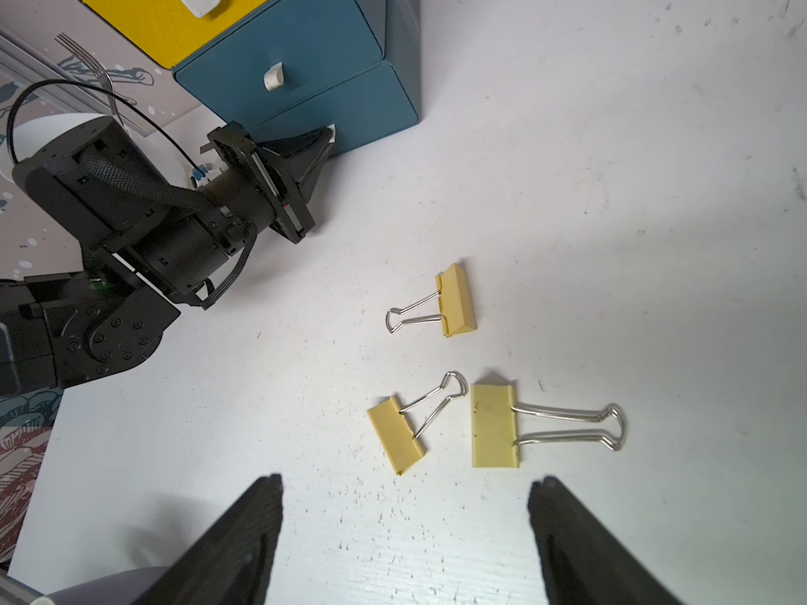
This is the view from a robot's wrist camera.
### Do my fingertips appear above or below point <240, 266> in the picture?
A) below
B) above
A

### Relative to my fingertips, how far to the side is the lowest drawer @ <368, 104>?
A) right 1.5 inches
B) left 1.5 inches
B

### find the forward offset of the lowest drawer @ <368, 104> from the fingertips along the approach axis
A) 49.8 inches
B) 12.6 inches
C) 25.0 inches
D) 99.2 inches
B

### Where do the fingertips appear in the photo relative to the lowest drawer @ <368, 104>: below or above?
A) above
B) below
B

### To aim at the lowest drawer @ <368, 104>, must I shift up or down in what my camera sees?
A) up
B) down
A

